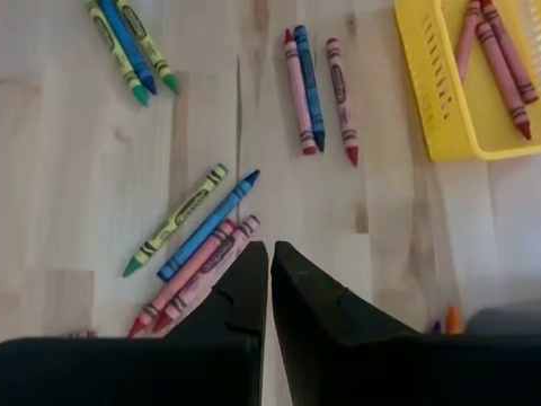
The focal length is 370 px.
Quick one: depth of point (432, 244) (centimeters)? 25.3
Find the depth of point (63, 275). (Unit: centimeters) 21.4
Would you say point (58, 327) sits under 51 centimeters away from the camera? yes
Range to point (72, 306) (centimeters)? 21.2
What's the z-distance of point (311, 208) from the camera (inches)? 9.6
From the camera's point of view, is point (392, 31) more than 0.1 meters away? yes
